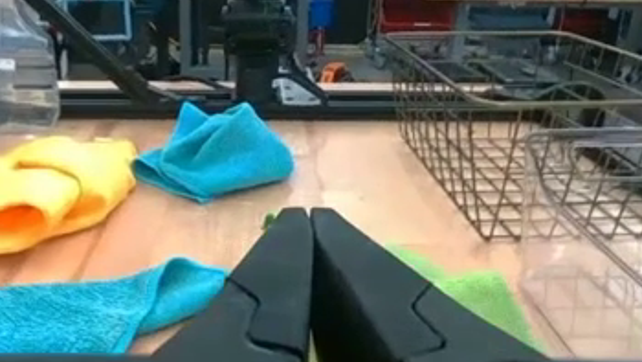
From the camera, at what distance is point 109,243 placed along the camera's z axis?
18.14 inches

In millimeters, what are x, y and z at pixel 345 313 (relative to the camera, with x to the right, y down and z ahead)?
(3, 17, 80)

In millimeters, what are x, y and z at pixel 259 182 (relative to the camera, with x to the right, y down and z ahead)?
(-59, 1, 561)

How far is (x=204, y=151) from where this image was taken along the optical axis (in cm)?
54.9

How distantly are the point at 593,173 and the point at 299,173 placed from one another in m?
0.299

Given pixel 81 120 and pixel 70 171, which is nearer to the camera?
pixel 70 171

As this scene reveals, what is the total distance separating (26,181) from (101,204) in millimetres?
62

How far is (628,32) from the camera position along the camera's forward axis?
383.3 centimetres

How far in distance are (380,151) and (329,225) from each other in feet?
1.908

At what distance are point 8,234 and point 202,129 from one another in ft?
0.652

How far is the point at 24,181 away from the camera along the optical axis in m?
0.450

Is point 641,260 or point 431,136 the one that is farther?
point 431,136

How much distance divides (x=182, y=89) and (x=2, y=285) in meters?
0.442

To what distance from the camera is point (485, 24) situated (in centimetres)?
364.2

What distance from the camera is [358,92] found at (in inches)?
31.80

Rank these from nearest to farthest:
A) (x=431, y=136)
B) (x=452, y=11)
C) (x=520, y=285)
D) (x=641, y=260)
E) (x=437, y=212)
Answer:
(x=520, y=285), (x=641, y=260), (x=437, y=212), (x=431, y=136), (x=452, y=11)

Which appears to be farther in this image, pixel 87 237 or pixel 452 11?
pixel 452 11

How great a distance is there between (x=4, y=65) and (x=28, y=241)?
32.7 centimetres

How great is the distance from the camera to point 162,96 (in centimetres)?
73.2

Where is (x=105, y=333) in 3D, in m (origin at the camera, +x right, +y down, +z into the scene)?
(-0.129, 0.090, 0.350)

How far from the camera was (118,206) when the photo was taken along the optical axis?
1.704 feet

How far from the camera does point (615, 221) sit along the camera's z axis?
0.540 metres

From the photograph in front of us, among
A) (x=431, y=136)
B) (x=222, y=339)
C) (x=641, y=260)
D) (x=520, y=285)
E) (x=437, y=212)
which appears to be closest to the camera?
(x=222, y=339)
